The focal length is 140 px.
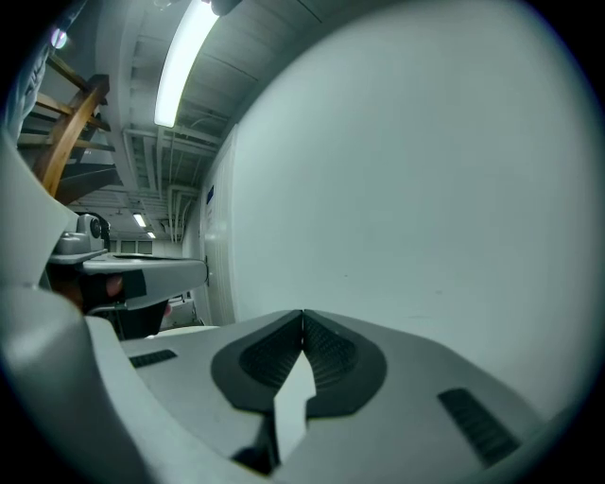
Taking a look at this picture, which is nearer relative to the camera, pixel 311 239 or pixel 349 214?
pixel 349 214

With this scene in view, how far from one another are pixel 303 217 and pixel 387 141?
0.210m

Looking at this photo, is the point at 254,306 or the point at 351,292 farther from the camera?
the point at 254,306

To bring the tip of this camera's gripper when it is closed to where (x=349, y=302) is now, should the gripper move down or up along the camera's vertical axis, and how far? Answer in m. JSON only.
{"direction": "down", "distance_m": 0.056}

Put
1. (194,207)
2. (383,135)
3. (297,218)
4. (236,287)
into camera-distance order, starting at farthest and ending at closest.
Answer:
(194,207), (236,287), (297,218), (383,135)

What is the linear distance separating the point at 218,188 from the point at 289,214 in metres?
0.689

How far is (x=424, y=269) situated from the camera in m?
0.159

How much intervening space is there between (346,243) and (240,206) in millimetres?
447

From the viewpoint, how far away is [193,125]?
73.0 cm

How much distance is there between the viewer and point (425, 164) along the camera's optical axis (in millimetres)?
149

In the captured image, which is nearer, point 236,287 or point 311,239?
point 311,239

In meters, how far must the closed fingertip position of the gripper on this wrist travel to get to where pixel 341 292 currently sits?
0.166

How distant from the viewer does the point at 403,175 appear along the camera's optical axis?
17.2 centimetres

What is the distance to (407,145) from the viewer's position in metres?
0.162

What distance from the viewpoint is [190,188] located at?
4.256 ft

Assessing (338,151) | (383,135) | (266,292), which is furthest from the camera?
(266,292)

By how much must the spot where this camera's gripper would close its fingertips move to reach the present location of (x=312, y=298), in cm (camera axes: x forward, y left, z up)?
(18.5, -2.5, -6.9)

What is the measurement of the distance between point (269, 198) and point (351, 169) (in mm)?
239

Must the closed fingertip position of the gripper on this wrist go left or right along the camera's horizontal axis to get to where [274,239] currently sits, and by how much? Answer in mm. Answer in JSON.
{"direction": "left", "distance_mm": 71}

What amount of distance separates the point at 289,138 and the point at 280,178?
0.115m

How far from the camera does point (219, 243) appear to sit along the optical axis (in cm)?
71.6

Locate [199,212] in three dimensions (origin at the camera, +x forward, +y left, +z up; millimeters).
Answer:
(1213, 1025, 283)

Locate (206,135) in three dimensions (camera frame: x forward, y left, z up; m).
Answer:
(0.813, 0.739, 0.799)

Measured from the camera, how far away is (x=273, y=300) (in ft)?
1.232

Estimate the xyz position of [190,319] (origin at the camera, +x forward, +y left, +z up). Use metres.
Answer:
(1.735, 1.792, -1.248)

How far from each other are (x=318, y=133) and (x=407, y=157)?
0.199 m

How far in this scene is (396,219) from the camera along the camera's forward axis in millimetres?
184
